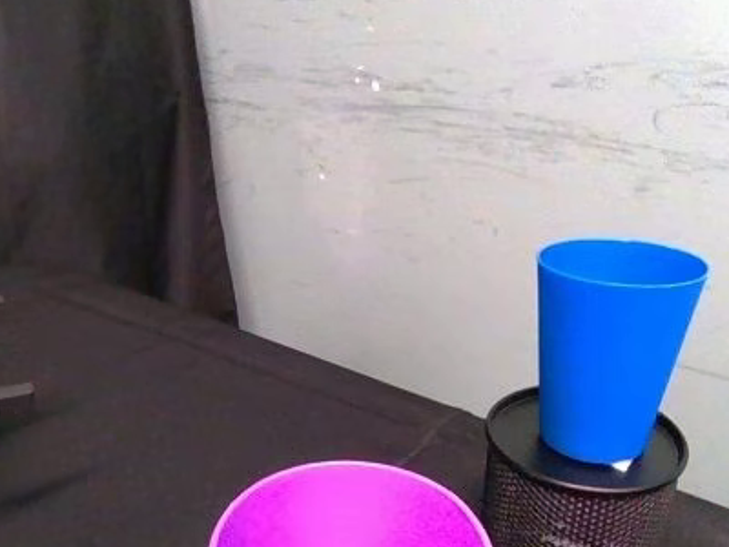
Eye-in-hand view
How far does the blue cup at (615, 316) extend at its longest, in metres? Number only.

0.095

